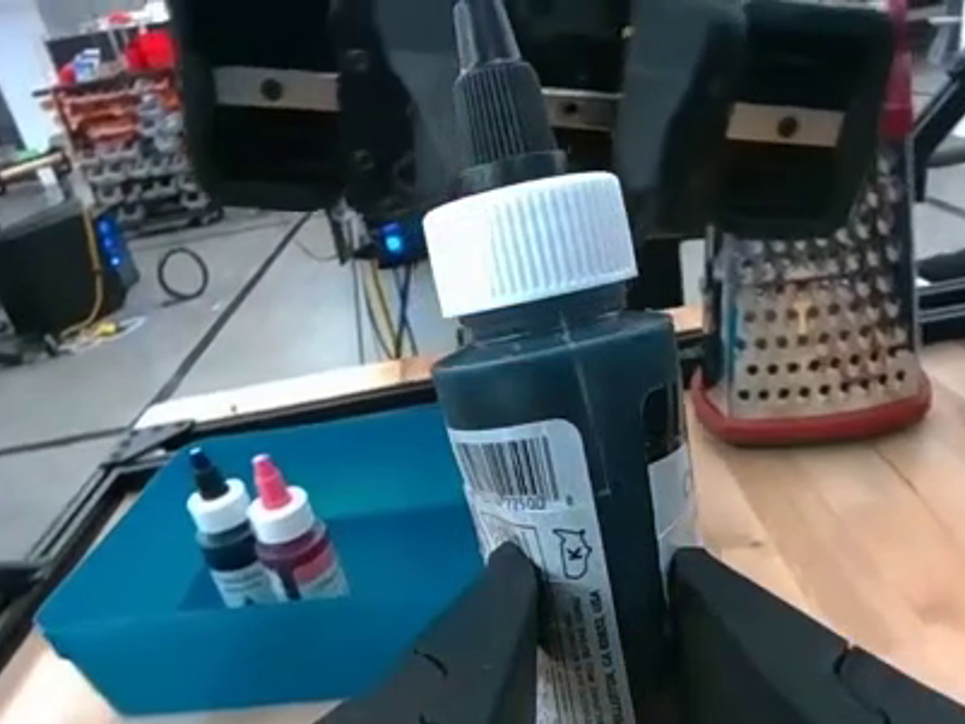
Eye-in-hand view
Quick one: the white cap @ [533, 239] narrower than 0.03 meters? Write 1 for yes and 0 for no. 1
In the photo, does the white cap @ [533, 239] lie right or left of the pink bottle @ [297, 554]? Right
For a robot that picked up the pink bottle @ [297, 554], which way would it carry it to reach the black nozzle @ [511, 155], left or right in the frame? Right
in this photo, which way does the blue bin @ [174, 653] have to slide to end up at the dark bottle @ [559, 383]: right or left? Right
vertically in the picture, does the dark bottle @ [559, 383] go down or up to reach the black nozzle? Up
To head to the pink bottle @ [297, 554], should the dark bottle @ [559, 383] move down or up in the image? Down
